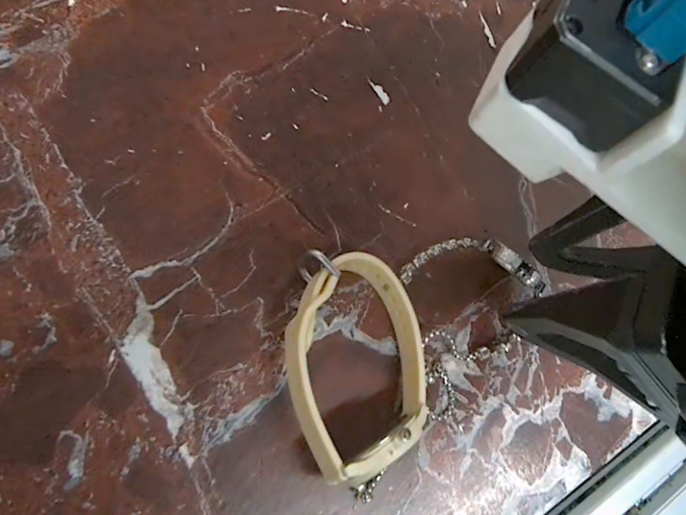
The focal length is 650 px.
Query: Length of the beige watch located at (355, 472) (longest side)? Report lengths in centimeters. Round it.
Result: 8 centimeters.
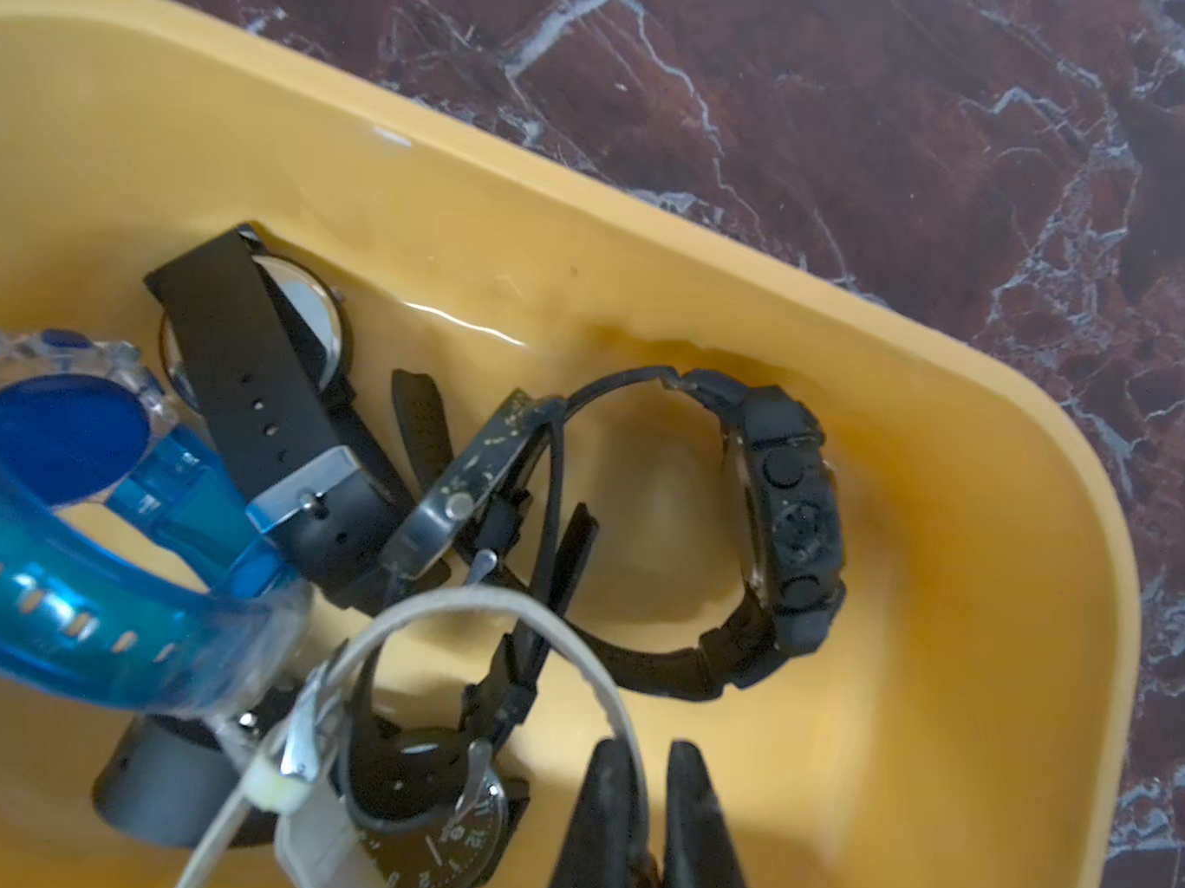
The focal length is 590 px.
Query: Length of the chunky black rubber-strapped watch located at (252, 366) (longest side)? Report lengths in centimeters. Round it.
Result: 8 centimeters.
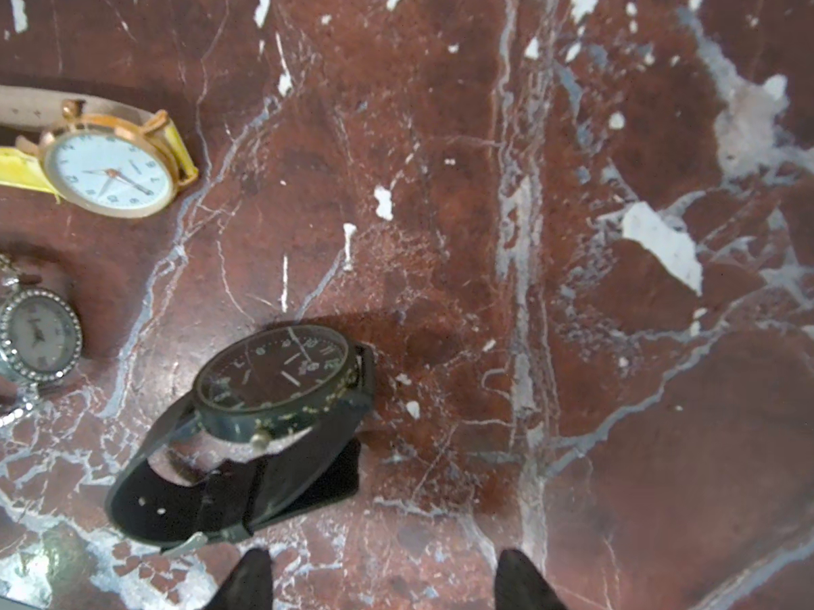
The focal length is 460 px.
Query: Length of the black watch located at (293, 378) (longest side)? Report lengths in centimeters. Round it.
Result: 7 centimeters.
